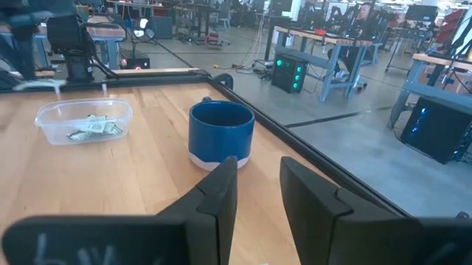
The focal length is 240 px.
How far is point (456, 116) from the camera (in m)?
1.983
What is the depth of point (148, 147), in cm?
41.2
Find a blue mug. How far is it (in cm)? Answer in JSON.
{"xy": [222, 118], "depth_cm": 41.3}
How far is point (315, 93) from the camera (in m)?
3.440
